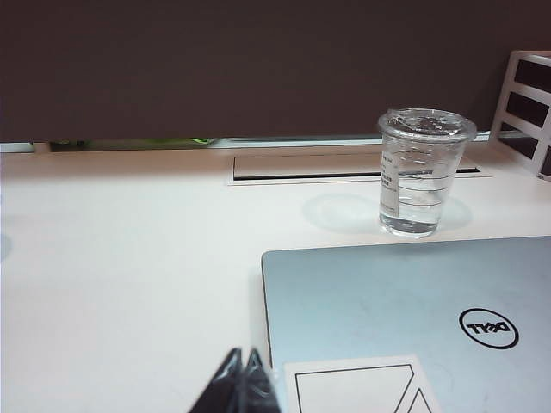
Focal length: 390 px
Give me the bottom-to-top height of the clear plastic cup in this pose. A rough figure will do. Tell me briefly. It stands 5 inches high.
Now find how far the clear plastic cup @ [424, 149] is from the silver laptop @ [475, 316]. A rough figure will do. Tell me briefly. Approximately 6 inches.
